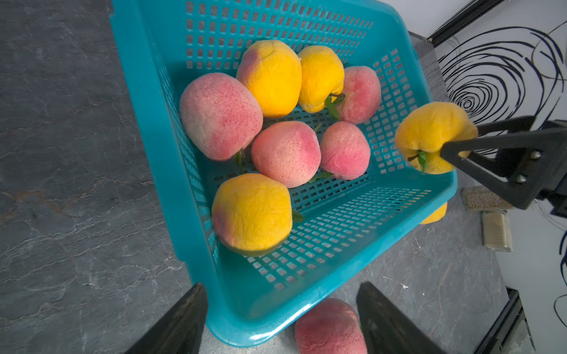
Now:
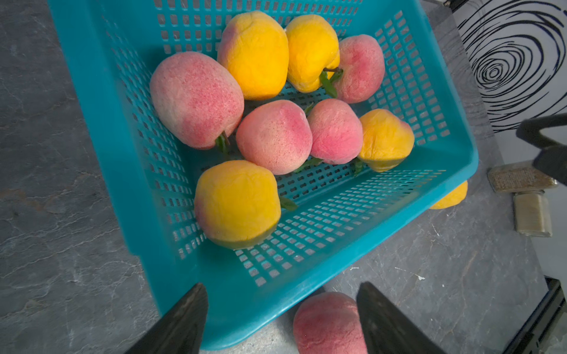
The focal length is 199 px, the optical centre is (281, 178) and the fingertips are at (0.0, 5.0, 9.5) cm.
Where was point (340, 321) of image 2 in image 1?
[340, 325]
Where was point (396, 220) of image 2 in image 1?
[393, 234]
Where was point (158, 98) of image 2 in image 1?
[189, 114]
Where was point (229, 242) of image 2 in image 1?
[248, 250]
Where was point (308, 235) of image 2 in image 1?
[315, 245]
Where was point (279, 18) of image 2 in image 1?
[292, 46]
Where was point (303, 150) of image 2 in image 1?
[313, 168]
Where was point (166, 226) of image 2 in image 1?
[204, 232]
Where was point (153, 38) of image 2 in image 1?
[179, 54]
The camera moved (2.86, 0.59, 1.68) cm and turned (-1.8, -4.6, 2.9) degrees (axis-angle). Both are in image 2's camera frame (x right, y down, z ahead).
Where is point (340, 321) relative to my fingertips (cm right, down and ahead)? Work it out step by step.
Match in image 1: (340, 325)
Lens distortion: small
Corrected for the turn = (340, 325) rotated by (1.8, 4.6, -2.9) degrees = (364, 316)
Parallax in x = 364 - 340 = 24 px
Pixels from centre = 364 - 281 = 83 px
Depth = (focal length · move right - pixels from centre · move ahead) / parallax = (199 · 2.86 - 83 · 1.68) / 24 = (569.14 - 139.44) / 24 = 429.7 / 24 = 17.9 cm
Right of the camera ≈ 5.3 cm
Down from the camera ≈ 12.1 cm
Offset = (right, down, depth) - fingertips = (5.3, 12.1, 17.9) - (0.0, 5.0, 9.5) = (5.3, 7.1, 8.4) cm
If I closed now, would that point be between the fingertips? no
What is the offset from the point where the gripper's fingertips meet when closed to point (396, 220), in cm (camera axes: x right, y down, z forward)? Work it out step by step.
Match in image 1: (393, 234)
Lens distortion: small
Corrected for the turn = (393, 234) rotated by (1.8, 4.6, -2.9) degrees = (417, 224)
Parallax in x = 417 - 396 = 21 px
Pixels from centre = 417 - 281 = 136 px
Depth = (focal length · move right - pixels from centre · move ahead) / parallax = (199 · 2.86 - 136 · 1.68) / 21 = (569.14 - 228.48) / 21 = 340.66 / 21 = 16.2 cm
Right of the camera ≈ 9.4 cm
Down from the camera ≈ 3.2 cm
Offset = (right, down, depth) - fingertips = (9.4, 3.2, 16.2) - (0.0, 5.0, 9.5) = (9.4, -1.8, 6.7) cm
If I closed now, would that point be between the fingertips? no
